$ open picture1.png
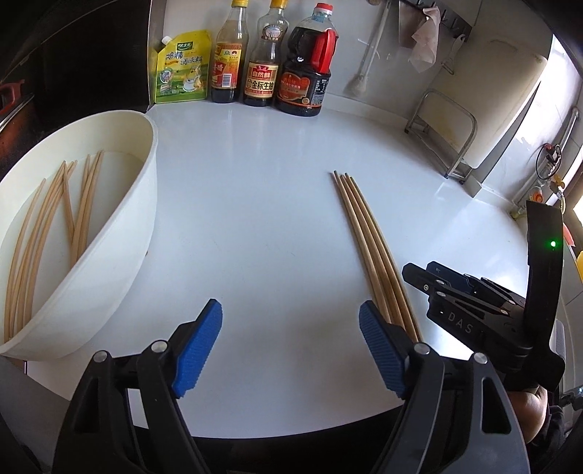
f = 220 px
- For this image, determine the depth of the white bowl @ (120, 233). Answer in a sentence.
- The white bowl @ (120, 233) has a depth from the camera of 10.1 cm.
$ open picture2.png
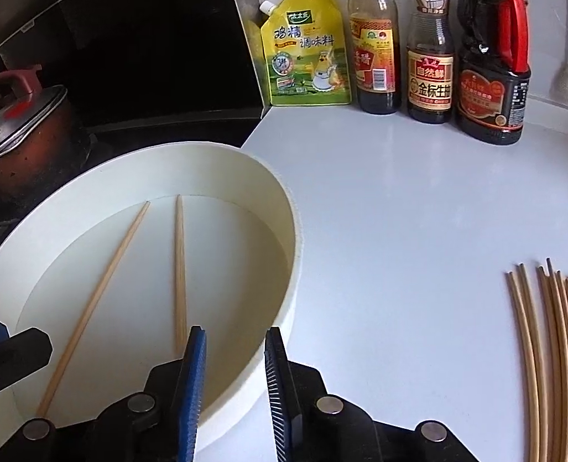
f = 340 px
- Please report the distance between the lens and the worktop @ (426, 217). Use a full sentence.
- The camera's distance to the worktop @ (426, 217) comes out to 29.9 cm.
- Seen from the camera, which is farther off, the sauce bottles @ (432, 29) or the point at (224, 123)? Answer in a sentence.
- Of the sauce bottles @ (432, 29) and the point at (224, 123), the more distant from the viewpoint is the point at (224, 123).
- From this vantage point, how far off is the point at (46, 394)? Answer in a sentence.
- Relative to the camera, the point at (46, 394) sits at a depth of 18.7 cm.
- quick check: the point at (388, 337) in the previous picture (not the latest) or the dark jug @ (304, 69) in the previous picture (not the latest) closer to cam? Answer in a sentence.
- Between the point at (388, 337) in the previous picture (not the latest) and the dark jug @ (304, 69) in the previous picture (not the latest), the lens is nearest to the point at (388, 337) in the previous picture (not the latest).
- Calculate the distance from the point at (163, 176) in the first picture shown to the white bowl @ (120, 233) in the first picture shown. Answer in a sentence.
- The point at (163, 176) in the first picture shown and the white bowl @ (120, 233) in the first picture shown sit about 15.9 cm from each other.
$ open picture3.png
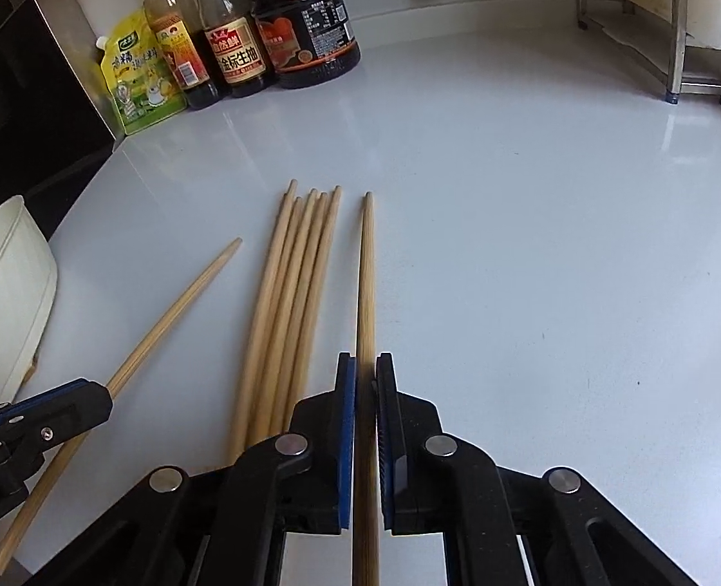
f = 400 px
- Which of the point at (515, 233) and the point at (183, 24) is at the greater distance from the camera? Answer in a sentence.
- Checking the point at (515, 233) against the point at (183, 24), the farther from the camera turns out to be the point at (183, 24).
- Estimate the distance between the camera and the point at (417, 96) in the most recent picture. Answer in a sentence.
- The point at (417, 96) in the most recent picture sits 30.8 cm from the camera.
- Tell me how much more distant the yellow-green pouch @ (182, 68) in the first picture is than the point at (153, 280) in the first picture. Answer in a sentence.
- Taking the point at (153, 280) in the first picture as the reference, the yellow-green pouch @ (182, 68) in the first picture is farther away by 16.8 cm.
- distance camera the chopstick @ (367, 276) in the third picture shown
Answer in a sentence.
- From the look of it, the chopstick @ (367, 276) in the third picture shown is 18.8 cm from the camera.
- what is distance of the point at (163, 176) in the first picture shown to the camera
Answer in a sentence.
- From the look of it, the point at (163, 176) in the first picture shown is 22.9 cm from the camera.
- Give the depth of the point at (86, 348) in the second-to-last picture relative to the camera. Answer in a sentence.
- The distance between the lens and the point at (86, 348) in the second-to-last picture is 21.6 cm.
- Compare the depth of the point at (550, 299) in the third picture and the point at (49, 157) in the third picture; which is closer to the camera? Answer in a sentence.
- Between the point at (550, 299) in the third picture and the point at (49, 157) in the third picture, the one closer to the camera is the point at (550, 299) in the third picture.
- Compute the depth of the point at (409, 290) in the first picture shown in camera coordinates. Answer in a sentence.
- In camera coordinates, the point at (409, 290) in the first picture shown has a depth of 20.7 cm.
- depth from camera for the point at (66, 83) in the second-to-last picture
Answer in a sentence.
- The range from the camera to the point at (66, 83) in the second-to-last picture is 53.9 cm.
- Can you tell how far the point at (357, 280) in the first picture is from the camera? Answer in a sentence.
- The camera's distance to the point at (357, 280) in the first picture comes out to 20.0 cm.
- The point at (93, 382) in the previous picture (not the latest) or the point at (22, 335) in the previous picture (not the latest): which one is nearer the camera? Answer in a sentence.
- In the comparison between the point at (93, 382) in the previous picture (not the latest) and the point at (22, 335) in the previous picture (not the latest), the closer to the camera is the point at (22, 335) in the previous picture (not the latest).
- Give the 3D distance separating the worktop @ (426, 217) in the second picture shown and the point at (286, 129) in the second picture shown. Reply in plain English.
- Straight-line distance, the worktop @ (426, 217) in the second picture shown to the point at (286, 129) in the second picture shown: 23.3 cm.
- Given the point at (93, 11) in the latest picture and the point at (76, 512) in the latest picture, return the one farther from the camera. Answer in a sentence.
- Between the point at (93, 11) in the latest picture and the point at (76, 512) in the latest picture, the greater distance from the camera belongs to the point at (93, 11) in the latest picture.
